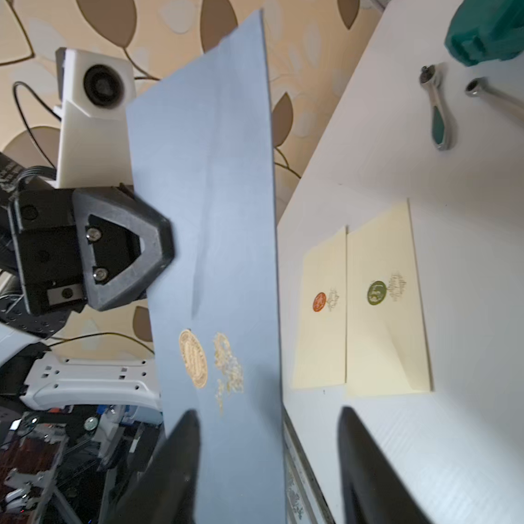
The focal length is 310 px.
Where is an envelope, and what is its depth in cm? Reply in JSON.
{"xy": [386, 359], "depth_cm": 33.5}
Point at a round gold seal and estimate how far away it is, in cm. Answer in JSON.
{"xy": [189, 344], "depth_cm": 15.7}
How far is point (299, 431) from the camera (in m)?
0.413
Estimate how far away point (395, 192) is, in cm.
41.8
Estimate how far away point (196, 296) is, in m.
0.145
